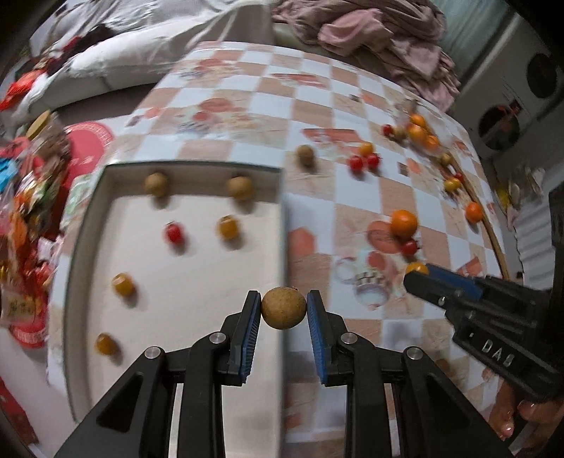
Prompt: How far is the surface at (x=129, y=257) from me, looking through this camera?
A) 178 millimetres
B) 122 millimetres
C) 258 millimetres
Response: A

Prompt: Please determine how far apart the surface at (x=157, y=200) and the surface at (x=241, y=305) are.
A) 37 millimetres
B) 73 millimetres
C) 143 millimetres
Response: C

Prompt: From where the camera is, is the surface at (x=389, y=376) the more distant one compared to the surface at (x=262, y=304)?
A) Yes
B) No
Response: B

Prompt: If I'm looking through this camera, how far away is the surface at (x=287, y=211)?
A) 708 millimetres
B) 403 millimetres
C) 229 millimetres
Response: C

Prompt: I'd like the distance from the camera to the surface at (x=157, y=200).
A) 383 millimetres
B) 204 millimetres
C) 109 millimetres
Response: B

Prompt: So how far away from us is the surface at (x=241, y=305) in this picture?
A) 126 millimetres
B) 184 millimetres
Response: B

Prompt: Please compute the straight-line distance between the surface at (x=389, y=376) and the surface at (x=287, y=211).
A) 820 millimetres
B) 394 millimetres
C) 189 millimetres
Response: C

